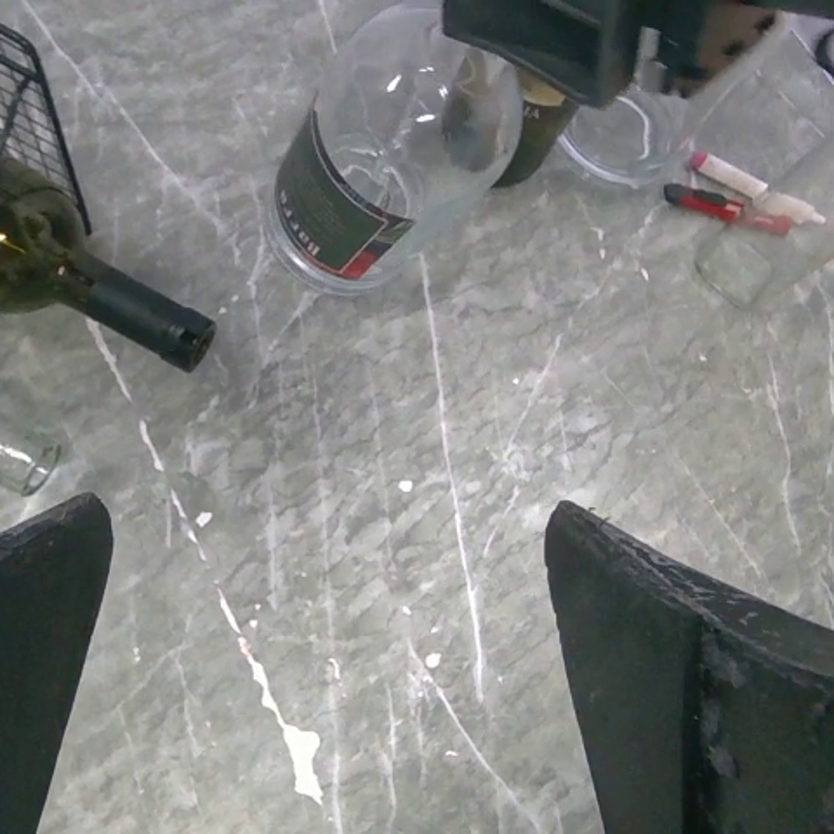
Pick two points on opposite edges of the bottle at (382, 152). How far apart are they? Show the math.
True span ~ 8.5 cm
Endpoints: (315, 98), (461, 216)
Span in pixels = sqrt((461 - 315)**2 + (216 - 98)**2) = 188 px
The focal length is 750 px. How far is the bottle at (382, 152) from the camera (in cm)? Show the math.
Distance = focal length * true span / span in pixels = 750 * 8.5 / 188 = 33.9 cm
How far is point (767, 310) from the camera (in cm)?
51.4
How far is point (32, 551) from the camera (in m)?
0.111
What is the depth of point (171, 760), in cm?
35.8
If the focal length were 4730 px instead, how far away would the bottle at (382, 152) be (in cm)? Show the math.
Distance = focal length * true span / span in pixels = 4730 * 8.5 / 188 = 213.9 cm
